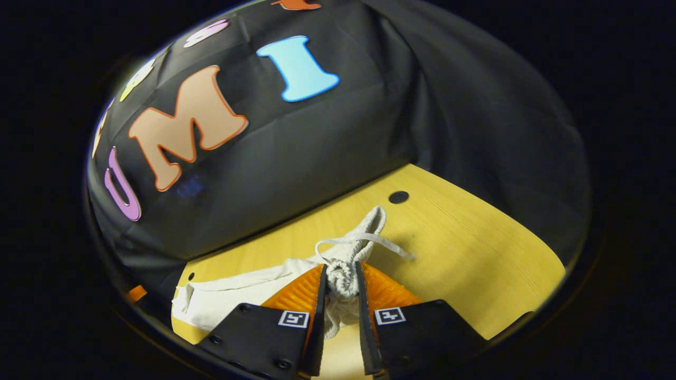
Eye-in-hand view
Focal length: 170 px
Using depth, how far is the point at (393, 83) from the point at (351, 98)? Measure in mm. A rough figure will do. Digits only. Answer: 172
How far is the point at (393, 83) from where the picture was taken? Measure in mm. A rough figure will do. Digits only. Answer: 397
Is the point at (235, 228) more in the foreground than the point at (435, 260)? Answer: no
How far away from the viewer does the point at (227, 177) sit? Measure in mm. A rough figure will do. Digits only. Answer: 382
Calculate the distance from the point at (235, 228) to the point at (435, 260). Measure in mm. A rough figure will do. Digits only. Answer: 544
So how far away from us is the point at (349, 211) in this picture? Measure in mm. A rough figure will do. Digits only. Answer: 433
Check: the point at (286, 183) nearer than 200 millimeters to camera? Answer: no
How far away from the viewer does the point at (351, 98) sit? Measure in mm. A rough figure will do. Digits only. Answer: 379
